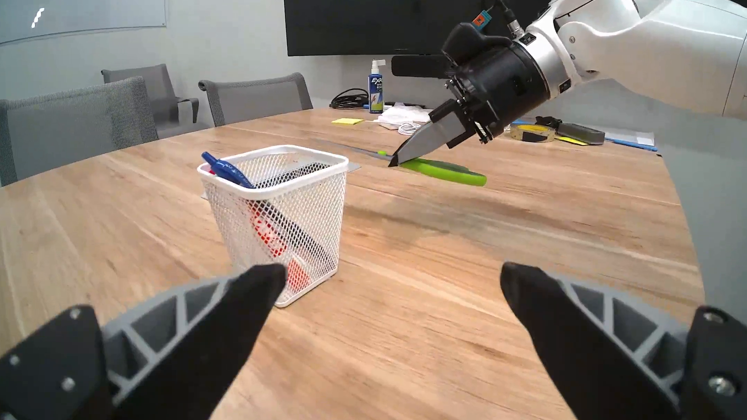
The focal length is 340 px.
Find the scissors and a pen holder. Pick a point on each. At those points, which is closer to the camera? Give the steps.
Scissors: at (434, 168), depth ≈ 35.6 cm
Pen holder: at (286, 221), depth ≈ 24.0 cm
Compare the depths: 24.0 < 35.6
Closer to the camera: pen holder
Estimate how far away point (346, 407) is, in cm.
18.9
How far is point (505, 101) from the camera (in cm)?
32.1
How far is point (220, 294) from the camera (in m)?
0.081
